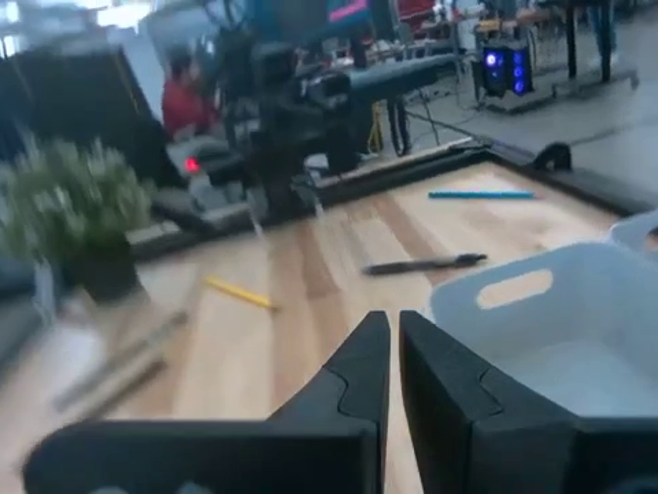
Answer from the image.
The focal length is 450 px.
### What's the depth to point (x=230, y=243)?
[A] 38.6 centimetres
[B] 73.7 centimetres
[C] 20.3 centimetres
B

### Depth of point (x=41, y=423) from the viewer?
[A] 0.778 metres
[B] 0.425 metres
B

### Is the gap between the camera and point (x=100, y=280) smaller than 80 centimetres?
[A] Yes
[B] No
A

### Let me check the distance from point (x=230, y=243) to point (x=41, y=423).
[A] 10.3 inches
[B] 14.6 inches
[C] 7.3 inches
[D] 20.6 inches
B

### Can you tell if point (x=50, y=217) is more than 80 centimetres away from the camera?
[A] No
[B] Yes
A

